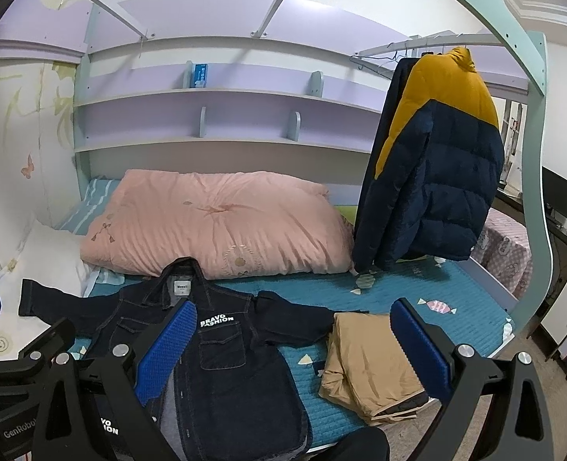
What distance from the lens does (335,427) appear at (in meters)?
0.387

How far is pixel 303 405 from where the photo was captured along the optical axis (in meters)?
0.428

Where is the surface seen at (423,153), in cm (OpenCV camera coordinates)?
(34.6, -19.4, 51.4)

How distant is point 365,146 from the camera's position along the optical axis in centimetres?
127.0

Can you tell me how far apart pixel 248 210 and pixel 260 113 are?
580 mm

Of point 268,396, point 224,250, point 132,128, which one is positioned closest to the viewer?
point 268,396

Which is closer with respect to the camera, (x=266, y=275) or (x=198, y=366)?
(x=198, y=366)

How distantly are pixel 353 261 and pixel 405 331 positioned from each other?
2.403 feet

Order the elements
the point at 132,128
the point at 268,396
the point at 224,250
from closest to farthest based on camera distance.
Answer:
the point at 268,396, the point at 224,250, the point at 132,128

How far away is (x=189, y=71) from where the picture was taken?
0.862m

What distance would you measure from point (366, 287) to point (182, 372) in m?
0.656

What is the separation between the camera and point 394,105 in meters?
0.620

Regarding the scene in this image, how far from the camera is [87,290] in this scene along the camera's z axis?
0.604 m

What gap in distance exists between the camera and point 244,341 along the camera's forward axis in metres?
0.565

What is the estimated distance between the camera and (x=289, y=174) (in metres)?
1.264

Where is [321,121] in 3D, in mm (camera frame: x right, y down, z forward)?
(194, -558, 1156)

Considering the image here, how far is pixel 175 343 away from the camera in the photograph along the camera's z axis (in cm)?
8.9

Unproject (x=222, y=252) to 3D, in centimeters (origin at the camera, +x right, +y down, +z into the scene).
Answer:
(-18.3, 6.3, 71.1)

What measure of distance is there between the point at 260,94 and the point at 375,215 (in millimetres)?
800

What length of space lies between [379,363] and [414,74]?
2.403ft

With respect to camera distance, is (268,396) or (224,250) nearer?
(268,396)

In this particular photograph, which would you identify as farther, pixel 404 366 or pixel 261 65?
pixel 261 65

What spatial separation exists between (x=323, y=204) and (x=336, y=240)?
16.7cm
